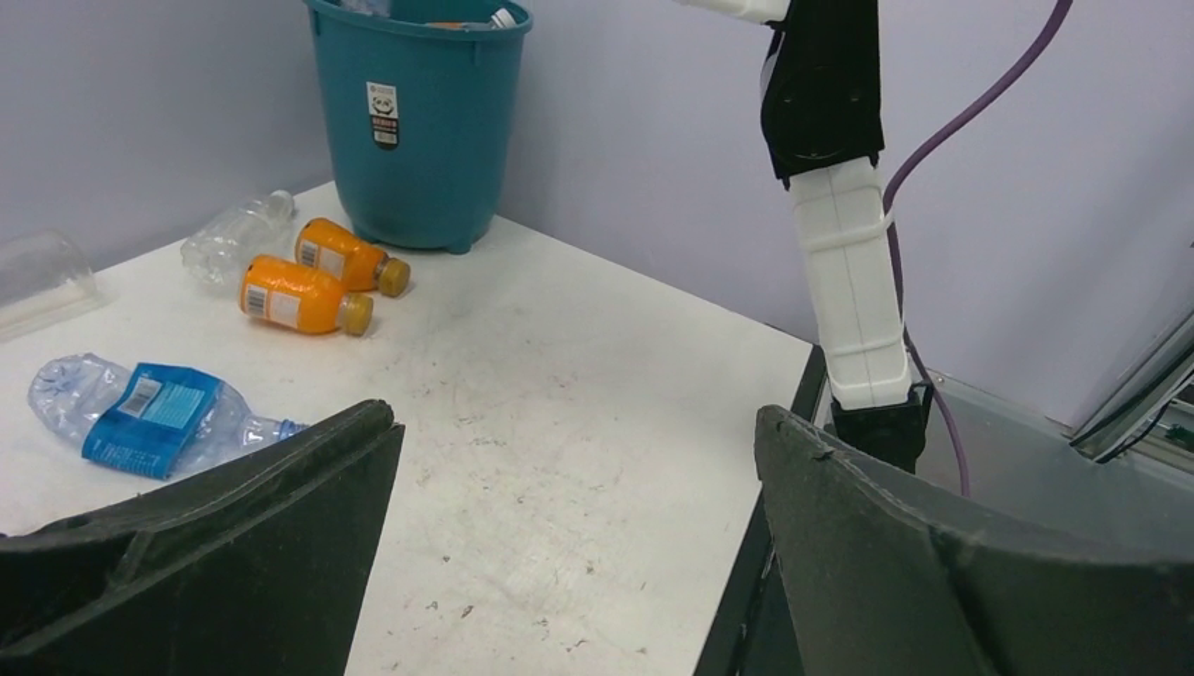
**The orange-labelled jug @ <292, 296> would linger in the frame longest under a pan in which direction, right or left?**
left

**If you had to point to where the orange-labelled jug is, would you point left or right of centre?**
left

**Would the teal bin @ <416, 78> get closer to the centre if the camera's view shifted right?**
no

